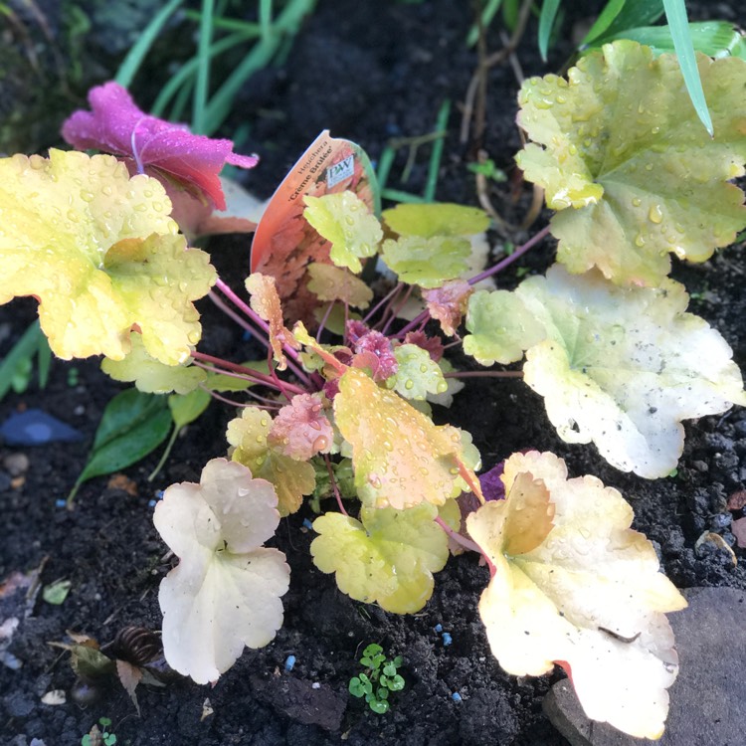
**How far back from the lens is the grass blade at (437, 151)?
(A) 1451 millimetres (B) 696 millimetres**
(B) 696 millimetres

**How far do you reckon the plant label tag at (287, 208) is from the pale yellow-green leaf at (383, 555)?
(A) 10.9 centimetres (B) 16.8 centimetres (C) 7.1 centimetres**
(B) 16.8 centimetres

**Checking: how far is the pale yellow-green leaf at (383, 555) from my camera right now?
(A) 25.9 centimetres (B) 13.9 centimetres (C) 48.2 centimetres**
(C) 48.2 centimetres

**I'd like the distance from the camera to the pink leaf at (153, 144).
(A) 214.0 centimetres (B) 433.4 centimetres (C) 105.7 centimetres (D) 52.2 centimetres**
(D) 52.2 centimetres

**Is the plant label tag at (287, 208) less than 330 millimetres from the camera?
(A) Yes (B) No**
(B) No

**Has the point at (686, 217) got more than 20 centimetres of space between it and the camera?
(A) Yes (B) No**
(A) Yes

